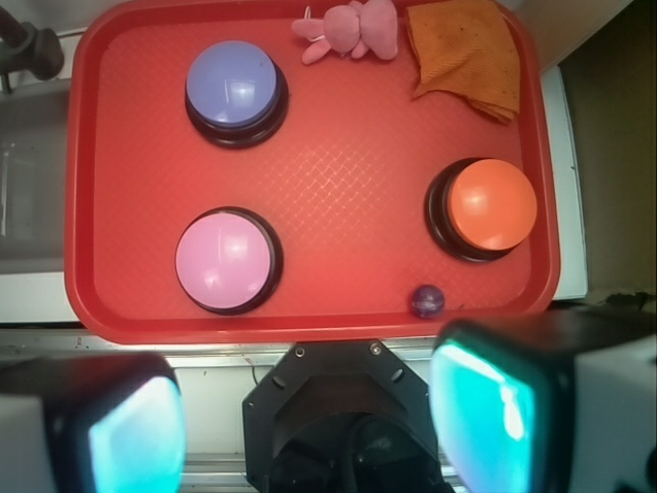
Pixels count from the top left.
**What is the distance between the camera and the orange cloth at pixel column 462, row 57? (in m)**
0.267

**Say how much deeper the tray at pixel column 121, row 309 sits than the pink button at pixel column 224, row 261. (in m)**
0.036

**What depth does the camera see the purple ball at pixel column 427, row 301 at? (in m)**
0.257

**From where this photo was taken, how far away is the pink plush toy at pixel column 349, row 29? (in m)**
0.271

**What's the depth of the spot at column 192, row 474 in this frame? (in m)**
0.261

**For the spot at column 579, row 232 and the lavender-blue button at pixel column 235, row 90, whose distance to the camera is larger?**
spot at column 579, row 232

